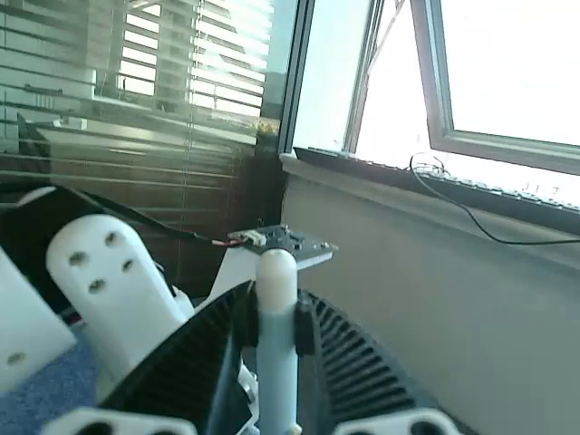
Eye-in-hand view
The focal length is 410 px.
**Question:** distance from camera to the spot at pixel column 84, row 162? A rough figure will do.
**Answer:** About 61 centimeters

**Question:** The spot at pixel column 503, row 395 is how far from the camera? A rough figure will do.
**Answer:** About 48 centimeters

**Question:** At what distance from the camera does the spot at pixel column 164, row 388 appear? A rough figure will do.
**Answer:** About 8 centimeters

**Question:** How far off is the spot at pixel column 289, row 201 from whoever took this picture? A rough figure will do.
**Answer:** About 77 centimeters

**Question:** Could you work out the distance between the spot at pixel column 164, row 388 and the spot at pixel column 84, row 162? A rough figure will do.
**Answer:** About 61 centimeters

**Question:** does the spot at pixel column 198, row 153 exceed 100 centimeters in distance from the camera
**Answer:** Nope

